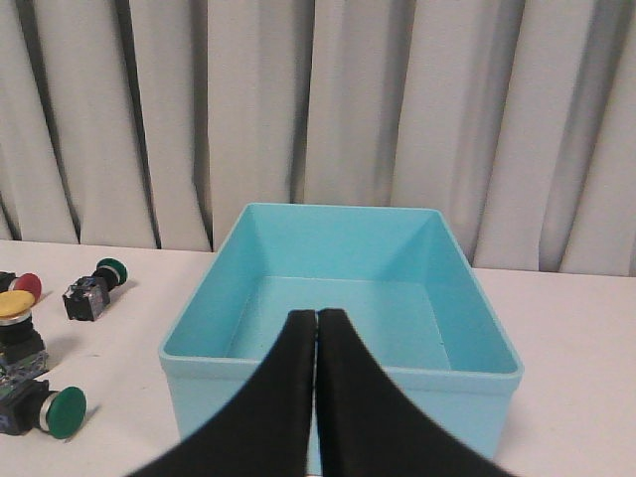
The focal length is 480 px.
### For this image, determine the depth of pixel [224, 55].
22.0 in.

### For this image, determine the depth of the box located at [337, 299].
22.5 in.

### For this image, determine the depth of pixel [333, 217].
23.2 in.

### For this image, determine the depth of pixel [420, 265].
23.7 in.

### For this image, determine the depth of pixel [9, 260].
25.8 in.

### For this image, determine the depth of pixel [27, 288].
21.3 in.

